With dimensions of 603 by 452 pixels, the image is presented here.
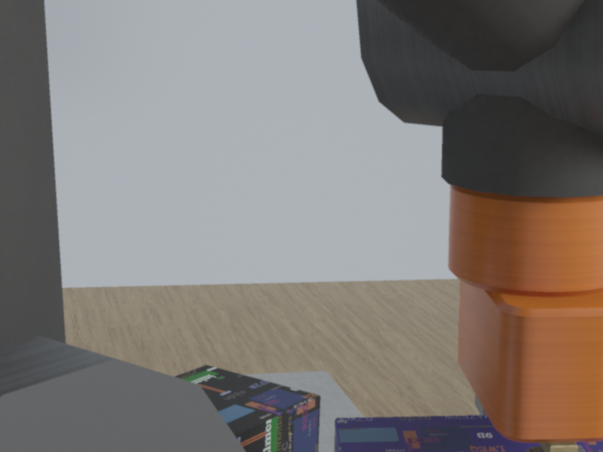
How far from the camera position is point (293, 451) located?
26.91 inches

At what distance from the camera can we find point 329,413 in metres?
0.837

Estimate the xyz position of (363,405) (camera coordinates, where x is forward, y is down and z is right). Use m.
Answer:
(3.600, 0.583, 0.202)

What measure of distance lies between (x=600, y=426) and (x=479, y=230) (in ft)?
0.287

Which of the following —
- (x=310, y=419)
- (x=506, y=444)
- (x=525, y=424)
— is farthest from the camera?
(x=310, y=419)

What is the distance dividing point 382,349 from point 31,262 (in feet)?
13.321

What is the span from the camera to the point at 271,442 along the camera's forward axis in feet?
2.172

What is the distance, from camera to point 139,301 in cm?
476.7

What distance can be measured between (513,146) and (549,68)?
35 mm

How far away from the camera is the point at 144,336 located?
4.267 meters

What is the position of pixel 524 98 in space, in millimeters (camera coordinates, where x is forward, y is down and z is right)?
(410, -47, 82)

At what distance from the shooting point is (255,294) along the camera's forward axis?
4955 millimetres

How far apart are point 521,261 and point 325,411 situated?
43.7 cm

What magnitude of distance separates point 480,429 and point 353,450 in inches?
2.35

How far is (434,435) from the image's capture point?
0.485m

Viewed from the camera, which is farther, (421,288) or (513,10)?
(421,288)

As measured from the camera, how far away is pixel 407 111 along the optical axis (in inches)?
17.92

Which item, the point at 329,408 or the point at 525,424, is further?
the point at 329,408

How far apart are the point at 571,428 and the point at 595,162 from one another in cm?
10.1

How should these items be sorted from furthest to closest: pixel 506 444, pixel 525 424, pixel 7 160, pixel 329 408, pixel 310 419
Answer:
1. pixel 329 408
2. pixel 310 419
3. pixel 506 444
4. pixel 525 424
5. pixel 7 160

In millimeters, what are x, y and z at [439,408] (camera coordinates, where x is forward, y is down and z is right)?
(3599, 593, 446)

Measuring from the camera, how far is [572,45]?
385 millimetres

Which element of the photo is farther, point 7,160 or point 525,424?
point 525,424
